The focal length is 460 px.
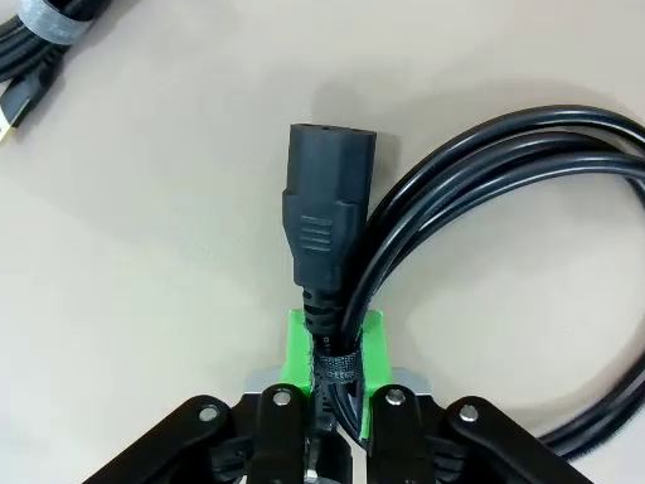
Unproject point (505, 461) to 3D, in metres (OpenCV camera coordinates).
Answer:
(0.040, 0.047, 0.085)

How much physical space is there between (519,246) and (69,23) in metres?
0.156

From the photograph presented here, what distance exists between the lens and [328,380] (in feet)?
0.453

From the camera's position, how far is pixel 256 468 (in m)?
0.083

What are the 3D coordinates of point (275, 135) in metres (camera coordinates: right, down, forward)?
(-0.014, -0.032, 0.132)

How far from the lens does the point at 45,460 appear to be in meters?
0.239

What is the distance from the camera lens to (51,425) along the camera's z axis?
8.57 inches

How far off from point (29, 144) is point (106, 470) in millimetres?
120

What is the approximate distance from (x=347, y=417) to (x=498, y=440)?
0.216 feet

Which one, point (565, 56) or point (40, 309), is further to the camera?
point (40, 309)

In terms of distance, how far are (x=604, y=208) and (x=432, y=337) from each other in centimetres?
7.6

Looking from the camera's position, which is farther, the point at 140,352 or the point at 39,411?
the point at 39,411

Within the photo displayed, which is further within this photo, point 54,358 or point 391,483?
point 54,358

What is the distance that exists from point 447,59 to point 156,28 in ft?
0.278

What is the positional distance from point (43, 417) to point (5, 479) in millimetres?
145

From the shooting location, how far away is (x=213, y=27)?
0.118m

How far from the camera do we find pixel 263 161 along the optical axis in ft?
0.447

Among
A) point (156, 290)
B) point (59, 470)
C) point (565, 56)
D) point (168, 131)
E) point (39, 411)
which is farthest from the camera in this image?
point (59, 470)

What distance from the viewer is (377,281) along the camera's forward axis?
129mm

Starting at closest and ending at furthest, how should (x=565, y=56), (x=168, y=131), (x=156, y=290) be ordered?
(x=565, y=56) → (x=168, y=131) → (x=156, y=290)

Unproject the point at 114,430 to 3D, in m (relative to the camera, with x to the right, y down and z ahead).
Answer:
(-0.111, 0.099, 0.210)

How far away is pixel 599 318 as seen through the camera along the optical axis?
15.0cm

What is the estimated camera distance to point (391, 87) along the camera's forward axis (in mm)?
122
